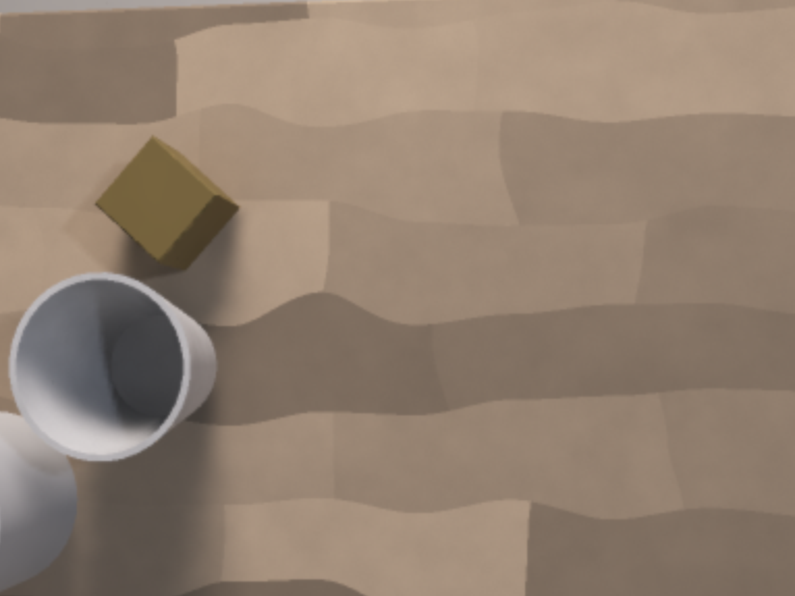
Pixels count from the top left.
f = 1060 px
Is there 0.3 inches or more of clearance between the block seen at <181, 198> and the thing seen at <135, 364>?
Yes
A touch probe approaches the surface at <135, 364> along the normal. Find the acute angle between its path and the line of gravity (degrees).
0°
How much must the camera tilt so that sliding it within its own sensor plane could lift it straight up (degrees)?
83°
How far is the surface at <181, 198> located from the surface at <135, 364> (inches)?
3.7 inches
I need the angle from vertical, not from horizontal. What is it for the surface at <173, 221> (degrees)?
89°
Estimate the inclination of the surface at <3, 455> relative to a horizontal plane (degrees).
90°
